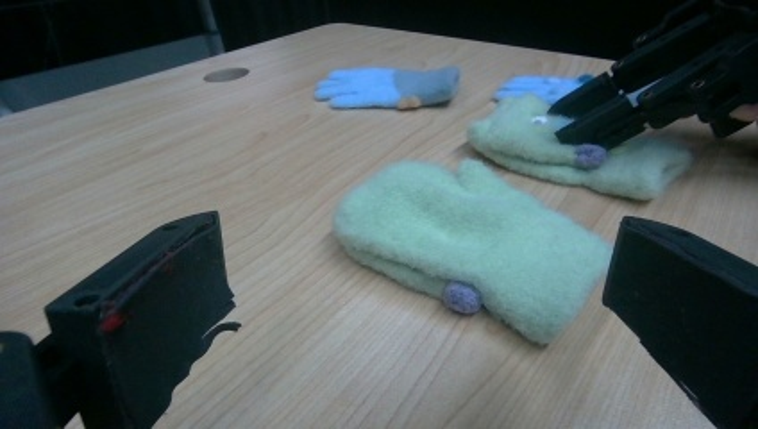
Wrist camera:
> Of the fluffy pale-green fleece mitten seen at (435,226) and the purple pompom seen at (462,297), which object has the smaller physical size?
The purple pompom.
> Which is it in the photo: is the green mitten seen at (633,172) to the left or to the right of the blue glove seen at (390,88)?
Right.
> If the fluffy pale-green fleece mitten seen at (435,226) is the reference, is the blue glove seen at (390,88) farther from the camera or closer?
Farther.
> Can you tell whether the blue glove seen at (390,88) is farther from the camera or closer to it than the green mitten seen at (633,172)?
Farther.
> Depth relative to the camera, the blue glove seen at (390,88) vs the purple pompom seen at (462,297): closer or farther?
Farther.
